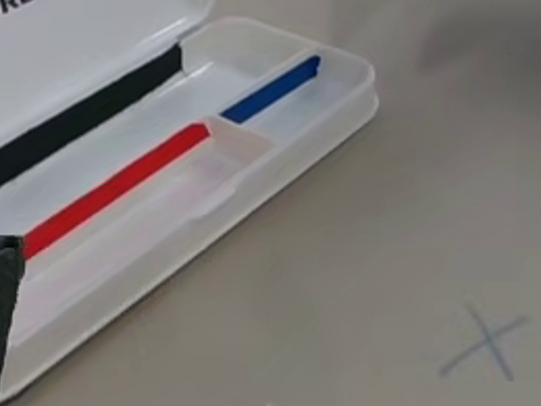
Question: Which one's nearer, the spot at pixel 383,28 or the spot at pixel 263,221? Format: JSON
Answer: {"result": "spot at pixel 263,221"}

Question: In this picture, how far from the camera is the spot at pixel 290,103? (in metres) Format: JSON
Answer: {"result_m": 0.323}

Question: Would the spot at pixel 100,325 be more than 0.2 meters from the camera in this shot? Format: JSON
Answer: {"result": true}

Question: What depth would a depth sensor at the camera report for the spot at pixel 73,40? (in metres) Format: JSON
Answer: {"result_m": 0.305}

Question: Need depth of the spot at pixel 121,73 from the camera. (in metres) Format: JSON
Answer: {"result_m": 0.322}

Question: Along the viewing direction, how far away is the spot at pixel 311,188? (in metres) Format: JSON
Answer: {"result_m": 0.294}

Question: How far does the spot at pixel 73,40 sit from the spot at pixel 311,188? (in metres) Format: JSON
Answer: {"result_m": 0.103}

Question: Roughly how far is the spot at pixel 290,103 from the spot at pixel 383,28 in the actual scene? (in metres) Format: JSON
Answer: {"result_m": 0.078}

